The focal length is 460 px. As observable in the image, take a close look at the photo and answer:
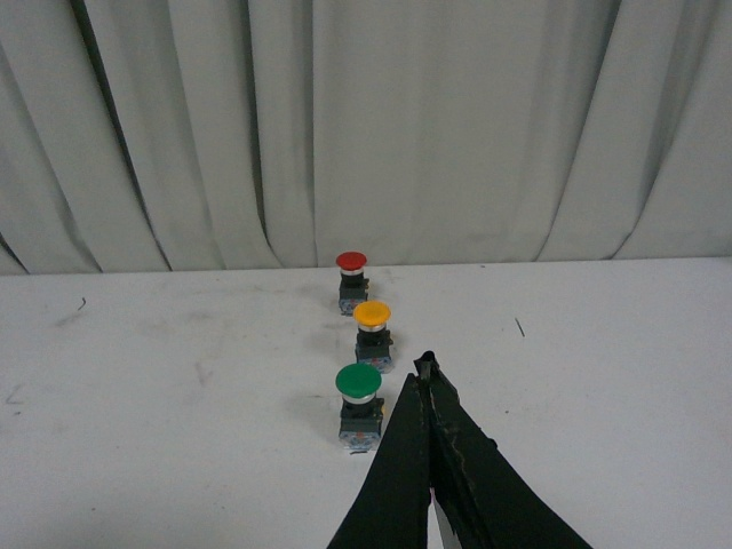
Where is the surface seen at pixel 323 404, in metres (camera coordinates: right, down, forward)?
(-0.044, 0.125, 0.460)

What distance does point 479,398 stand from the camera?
1.515 feet

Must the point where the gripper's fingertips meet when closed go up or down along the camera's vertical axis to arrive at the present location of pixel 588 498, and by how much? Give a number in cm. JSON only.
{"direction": "down", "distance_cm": 15.4}

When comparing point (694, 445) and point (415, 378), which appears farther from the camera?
point (694, 445)

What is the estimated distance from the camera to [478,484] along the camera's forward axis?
0.218 ft

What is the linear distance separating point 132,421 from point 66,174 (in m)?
0.358

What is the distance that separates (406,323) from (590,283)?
28.1cm

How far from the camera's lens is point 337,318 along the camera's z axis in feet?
1.927

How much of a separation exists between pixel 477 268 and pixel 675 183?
11.15 inches

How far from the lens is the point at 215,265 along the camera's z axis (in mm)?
702

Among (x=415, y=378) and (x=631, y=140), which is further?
(x=631, y=140)

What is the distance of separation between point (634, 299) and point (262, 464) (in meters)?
0.515

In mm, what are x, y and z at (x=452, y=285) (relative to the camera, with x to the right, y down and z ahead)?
(122, 8, 651)

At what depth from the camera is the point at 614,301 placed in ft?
1.980

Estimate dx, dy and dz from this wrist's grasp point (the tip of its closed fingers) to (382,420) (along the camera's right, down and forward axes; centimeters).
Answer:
(0.6, 9.9, 29.3)

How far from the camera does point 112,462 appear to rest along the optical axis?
40.8 cm

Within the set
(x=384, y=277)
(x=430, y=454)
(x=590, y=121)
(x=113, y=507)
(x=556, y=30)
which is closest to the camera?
(x=430, y=454)

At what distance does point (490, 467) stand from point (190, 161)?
0.608 m

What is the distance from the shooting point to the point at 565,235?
2.173 ft

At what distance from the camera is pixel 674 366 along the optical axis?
0.494 m

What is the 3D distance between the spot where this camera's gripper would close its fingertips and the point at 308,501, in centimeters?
31.6

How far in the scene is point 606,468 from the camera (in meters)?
0.388

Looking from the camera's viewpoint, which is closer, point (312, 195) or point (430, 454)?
point (430, 454)

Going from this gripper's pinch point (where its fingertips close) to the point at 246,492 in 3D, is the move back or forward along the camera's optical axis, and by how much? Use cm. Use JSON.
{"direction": "forward", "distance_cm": 27.7}

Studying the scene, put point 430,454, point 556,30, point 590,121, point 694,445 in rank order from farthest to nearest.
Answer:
1. point 590,121
2. point 556,30
3. point 694,445
4. point 430,454

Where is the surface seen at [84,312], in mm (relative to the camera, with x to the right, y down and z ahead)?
(-385, 45, 615)

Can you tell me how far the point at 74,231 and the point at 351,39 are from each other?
48.9 centimetres
